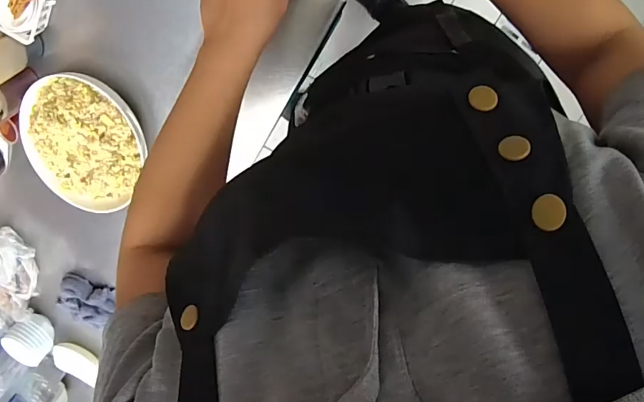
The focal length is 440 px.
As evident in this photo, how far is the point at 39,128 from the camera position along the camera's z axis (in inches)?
21.36

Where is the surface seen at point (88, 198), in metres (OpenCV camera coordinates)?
(-0.380, 0.005, 0.650)

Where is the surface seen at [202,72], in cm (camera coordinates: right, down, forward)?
(-11.2, -12.1, 39.1)

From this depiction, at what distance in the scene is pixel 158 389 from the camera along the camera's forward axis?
0.723ft

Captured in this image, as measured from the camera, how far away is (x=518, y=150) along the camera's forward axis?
0.19 metres

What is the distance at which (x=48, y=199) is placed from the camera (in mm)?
991

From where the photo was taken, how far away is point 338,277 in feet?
0.69

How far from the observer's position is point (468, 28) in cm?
42.5

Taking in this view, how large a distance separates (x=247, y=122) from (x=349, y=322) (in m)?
0.37

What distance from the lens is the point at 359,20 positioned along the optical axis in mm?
1166

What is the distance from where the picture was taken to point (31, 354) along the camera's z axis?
0.88m

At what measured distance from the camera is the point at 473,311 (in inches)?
6.50

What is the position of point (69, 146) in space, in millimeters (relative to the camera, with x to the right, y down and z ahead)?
(-367, -72, 566)
